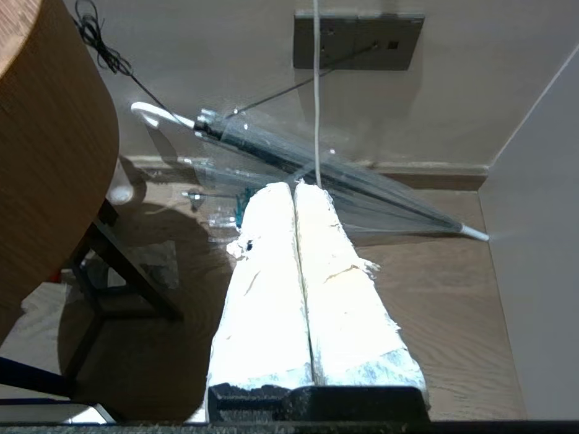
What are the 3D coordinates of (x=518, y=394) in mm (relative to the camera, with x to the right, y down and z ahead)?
(403, 314, 726)

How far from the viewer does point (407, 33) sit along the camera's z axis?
575mm

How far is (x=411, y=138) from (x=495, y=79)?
174 mm

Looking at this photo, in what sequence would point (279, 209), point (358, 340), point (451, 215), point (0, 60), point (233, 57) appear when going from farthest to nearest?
point (451, 215), point (233, 57), point (0, 60), point (279, 209), point (358, 340)

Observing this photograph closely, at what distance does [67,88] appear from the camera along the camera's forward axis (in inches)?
11.53

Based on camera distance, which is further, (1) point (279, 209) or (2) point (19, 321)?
(2) point (19, 321)

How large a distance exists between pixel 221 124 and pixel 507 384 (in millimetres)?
690

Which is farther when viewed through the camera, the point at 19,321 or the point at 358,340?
the point at 19,321

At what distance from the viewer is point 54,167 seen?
0.947 feet

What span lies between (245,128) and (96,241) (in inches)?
14.87

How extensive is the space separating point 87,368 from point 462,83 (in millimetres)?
831

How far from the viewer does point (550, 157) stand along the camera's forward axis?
65.6 centimetres

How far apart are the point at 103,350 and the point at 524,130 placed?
0.870 meters

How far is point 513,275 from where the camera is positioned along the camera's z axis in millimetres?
754

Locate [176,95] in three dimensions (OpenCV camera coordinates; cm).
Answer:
(-20.1, -21.4, 68.9)

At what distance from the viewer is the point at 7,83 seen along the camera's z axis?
0.231 meters

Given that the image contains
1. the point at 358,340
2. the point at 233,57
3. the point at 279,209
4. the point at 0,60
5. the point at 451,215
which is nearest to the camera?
the point at 358,340

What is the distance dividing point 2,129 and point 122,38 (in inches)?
16.47

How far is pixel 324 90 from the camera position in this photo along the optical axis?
67.7 centimetres

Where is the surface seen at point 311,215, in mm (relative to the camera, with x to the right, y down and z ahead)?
(5, 0, 104)

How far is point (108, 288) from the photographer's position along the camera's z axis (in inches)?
29.82

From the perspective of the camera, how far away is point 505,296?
78.2cm

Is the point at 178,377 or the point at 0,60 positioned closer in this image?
the point at 0,60
